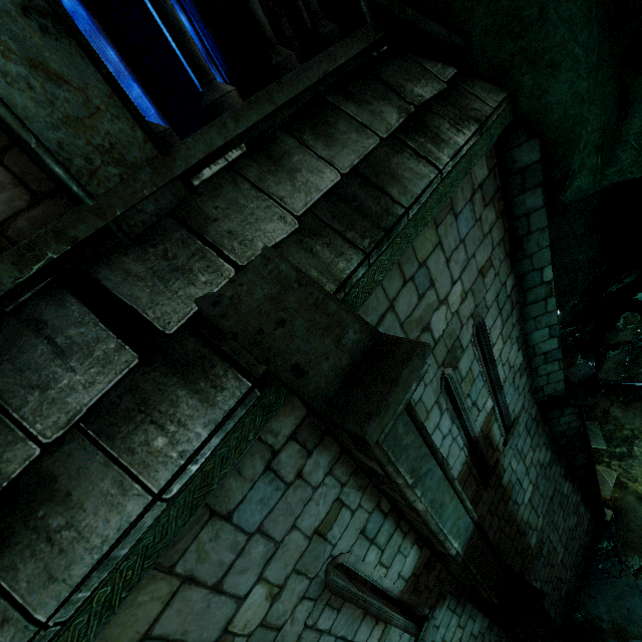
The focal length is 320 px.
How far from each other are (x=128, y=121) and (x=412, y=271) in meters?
2.60

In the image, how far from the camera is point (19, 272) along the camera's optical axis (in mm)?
1794

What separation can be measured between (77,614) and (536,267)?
6.18 m

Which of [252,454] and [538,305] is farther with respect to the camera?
[538,305]

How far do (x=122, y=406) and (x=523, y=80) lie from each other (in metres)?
4.80

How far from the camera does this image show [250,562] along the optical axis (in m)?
2.45

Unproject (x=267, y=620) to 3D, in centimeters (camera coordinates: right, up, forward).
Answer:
(-44, -247, 265)

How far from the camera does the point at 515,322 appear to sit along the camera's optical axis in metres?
5.46

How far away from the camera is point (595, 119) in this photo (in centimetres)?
365

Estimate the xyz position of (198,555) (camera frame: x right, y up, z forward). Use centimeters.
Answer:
(-82, -157, 215)

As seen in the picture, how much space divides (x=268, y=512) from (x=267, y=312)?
159cm

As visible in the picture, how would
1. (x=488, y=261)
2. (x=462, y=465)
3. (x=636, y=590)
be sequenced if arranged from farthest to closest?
(x=636, y=590) → (x=462, y=465) → (x=488, y=261)

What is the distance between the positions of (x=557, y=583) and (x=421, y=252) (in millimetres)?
11027

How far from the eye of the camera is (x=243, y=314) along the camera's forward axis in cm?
210

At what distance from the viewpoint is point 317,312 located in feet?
7.23

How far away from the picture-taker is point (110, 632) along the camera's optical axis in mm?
1855

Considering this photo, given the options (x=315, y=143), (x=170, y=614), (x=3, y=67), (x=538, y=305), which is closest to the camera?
(x=3, y=67)

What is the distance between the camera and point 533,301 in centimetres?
545

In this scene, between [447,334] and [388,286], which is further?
[447,334]

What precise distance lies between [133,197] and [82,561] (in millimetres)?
2039

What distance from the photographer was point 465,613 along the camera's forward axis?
577 centimetres

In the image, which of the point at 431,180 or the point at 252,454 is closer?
the point at 252,454

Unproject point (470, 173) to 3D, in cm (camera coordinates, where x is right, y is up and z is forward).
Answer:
(176, 174, 377)
